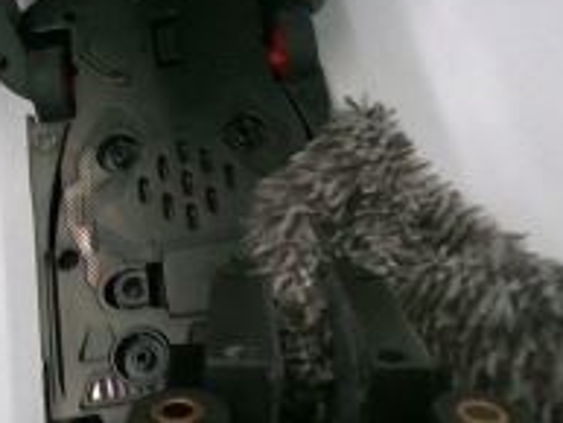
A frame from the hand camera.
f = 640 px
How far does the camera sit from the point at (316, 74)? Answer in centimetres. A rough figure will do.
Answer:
It's about 15 centimetres away.
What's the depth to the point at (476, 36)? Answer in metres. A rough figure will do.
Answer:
I'd estimate 0.19 metres.
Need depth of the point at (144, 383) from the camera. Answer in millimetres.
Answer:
That's 121 millimetres.
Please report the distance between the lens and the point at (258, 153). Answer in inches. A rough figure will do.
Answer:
Around 6 inches.
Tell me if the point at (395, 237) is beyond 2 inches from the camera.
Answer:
Yep.
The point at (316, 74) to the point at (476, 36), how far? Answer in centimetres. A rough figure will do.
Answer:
Close to 6 centimetres.
